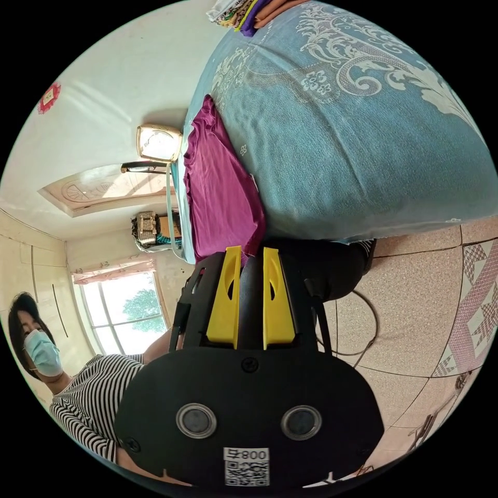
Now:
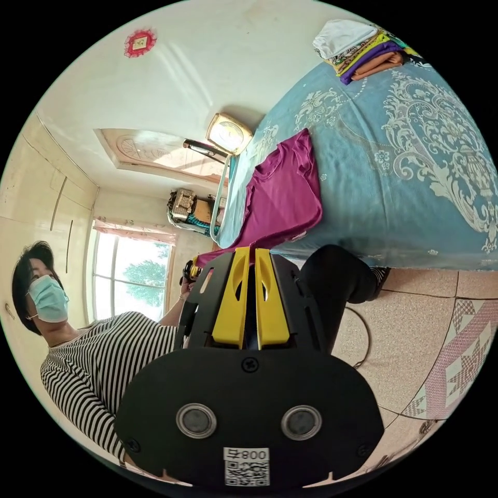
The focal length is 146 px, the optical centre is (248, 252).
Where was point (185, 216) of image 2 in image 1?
[153, 239]
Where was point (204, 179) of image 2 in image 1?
[157, 195]
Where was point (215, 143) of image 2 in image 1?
[150, 157]
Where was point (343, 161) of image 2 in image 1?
[261, 116]
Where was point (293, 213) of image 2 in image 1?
[224, 211]
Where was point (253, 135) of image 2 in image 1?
[182, 134]
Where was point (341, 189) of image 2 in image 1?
[266, 157]
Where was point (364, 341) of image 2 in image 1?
[369, 317]
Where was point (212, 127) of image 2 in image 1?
[140, 142]
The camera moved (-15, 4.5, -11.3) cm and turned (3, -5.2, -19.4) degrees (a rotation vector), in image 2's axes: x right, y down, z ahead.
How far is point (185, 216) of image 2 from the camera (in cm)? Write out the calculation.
Same point in image 1: (153, 239)
Lens distortion: too large to triangulate
Estimated depth ≈ 258.4 cm
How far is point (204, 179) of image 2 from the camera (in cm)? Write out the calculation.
Same point in image 1: (157, 195)
Lens distortion: too large to triangulate
Estimated depth ≈ 233.3 cm
